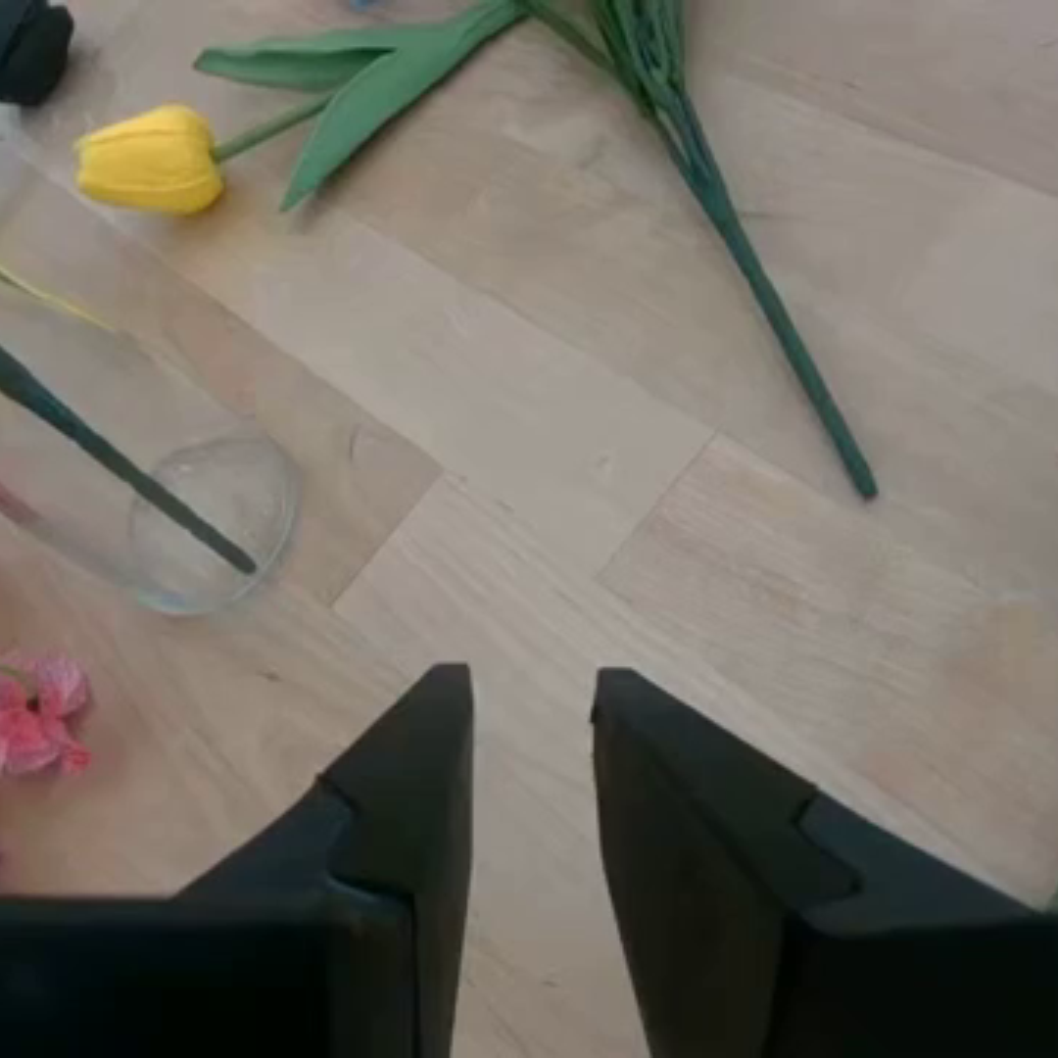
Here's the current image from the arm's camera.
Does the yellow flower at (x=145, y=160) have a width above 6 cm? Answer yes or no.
No
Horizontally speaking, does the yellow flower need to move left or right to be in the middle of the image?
Right
